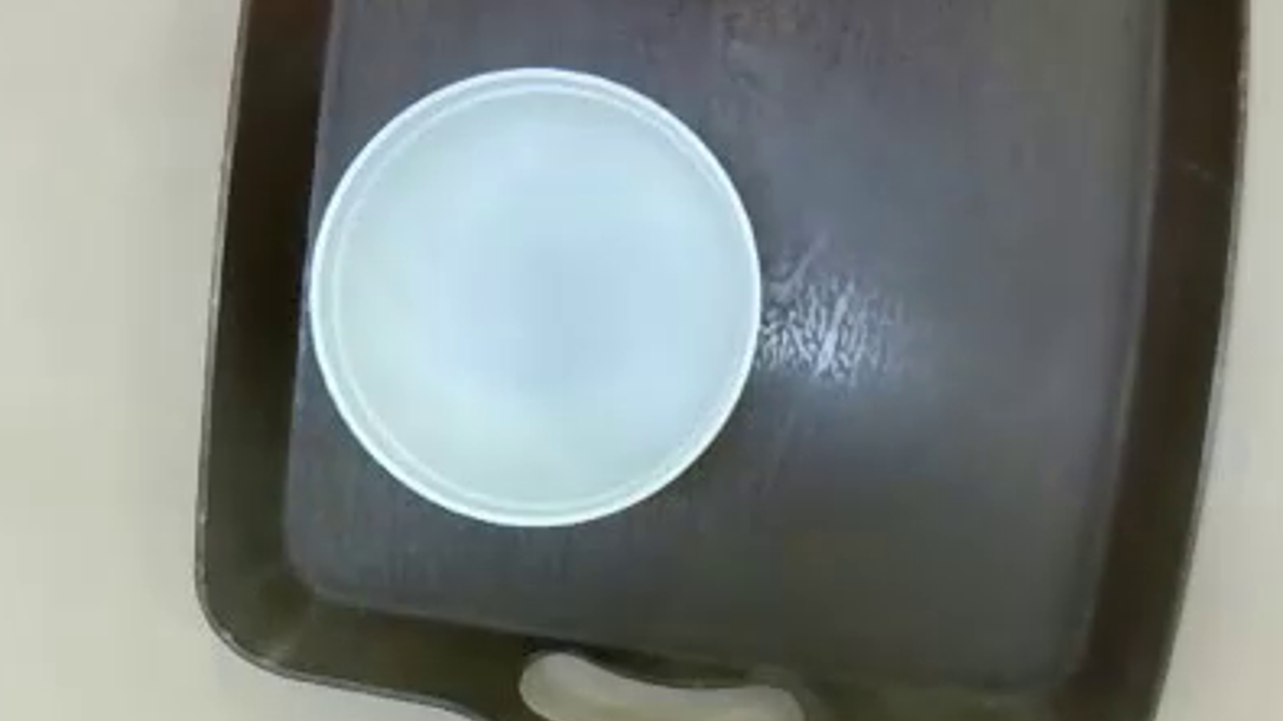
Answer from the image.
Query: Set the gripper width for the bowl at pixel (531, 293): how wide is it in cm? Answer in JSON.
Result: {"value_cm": 12.4}
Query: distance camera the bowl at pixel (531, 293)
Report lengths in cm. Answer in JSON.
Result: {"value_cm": 33.3}
